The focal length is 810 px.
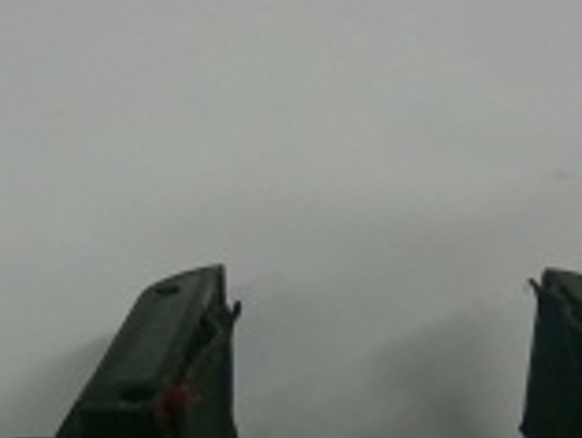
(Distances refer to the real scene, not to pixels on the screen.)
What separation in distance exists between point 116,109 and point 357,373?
0.075m

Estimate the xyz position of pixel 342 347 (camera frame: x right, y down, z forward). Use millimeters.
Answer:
(10, 24, 149)

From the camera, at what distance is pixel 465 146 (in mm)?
170

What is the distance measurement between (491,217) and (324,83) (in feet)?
0.151

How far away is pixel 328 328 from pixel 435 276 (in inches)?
0.93

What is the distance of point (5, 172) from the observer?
16.5cm

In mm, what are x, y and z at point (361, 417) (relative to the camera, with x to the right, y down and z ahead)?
(13, 36, 142)

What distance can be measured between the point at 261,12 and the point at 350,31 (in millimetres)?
20

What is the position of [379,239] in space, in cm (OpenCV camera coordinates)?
(1.8, 0.4, 15.9)

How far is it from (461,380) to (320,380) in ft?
0.085

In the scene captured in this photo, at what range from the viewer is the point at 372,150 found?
169 mm

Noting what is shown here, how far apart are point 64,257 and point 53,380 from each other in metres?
0.025

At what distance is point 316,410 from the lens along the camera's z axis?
143 millimetres

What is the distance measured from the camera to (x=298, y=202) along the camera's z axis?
0.534 feet

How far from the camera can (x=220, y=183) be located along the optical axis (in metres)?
0.165

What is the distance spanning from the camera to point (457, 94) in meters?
0.176

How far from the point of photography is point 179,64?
17.9 cm

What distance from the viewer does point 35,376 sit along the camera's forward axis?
0.144 meters
